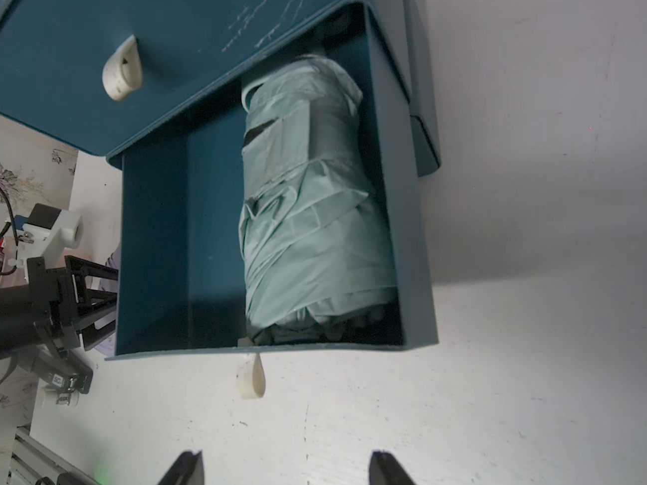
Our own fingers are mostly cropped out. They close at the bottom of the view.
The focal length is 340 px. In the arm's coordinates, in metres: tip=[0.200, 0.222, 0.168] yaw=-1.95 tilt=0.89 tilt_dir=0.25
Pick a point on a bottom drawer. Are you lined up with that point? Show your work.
Bottom drawer: pixel (183, 269)
Where the gripper would land if lowered straight down: (422, 408)
Offset right in the image ≈ -0.148 m
Offset up in the image ≈ 0.092 m
Image right, in the arm's axes = (cos(yaw), sin(yaw)) = (cos(-1.95), sin(-1.95)) = (-0.370, -0.929)
Image up, in the arm's axes = (-sin(yaw), cos(yaw)) = (0.929, -0.370)
Move = offset right × image right + offset up × image up = -0.148 × (-0.370, -0.929) + 0.092 × (0.929, -0.370) = (0.140, 0.103) m
Goal = tip + move = (0.200, 0.222) + (0.140, 0.103) = (0.340, 0.325) m
Length of the move = √(0.140² + 0.103²) = 0.174 m
Lined up (within 0.02 m)? 0.174 ≥ 0.02, so no
